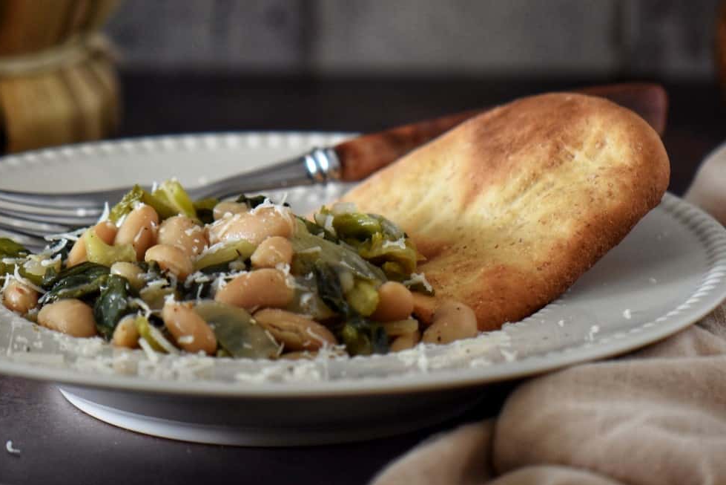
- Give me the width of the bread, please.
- The bread is roughly 6.8 centimeters across.
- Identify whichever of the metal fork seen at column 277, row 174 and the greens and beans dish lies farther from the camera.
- From the camera's viewpoint, the farther of the metal fork seen at column 277, row 174 and the greens and beans dish is the metal fork.
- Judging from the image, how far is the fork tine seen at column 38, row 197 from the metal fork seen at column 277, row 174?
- A string stretched from the fork tine seen at column 38, row 197 to the metal fork seen at column 277, row 174 would measure 7.2 centimeters.
